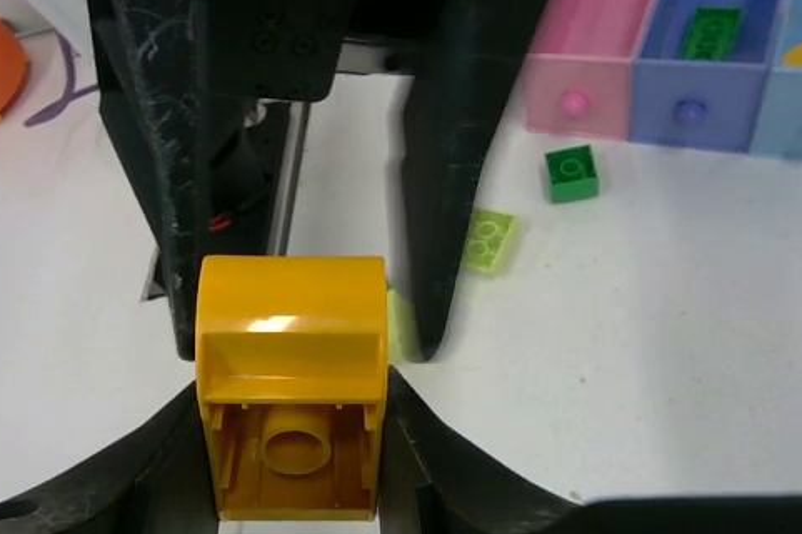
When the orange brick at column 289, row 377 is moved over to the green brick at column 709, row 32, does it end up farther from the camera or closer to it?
farther
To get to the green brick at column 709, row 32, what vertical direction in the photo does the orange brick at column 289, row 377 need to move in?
up
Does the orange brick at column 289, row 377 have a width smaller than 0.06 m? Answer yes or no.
yes
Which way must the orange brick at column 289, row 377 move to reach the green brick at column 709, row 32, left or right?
right
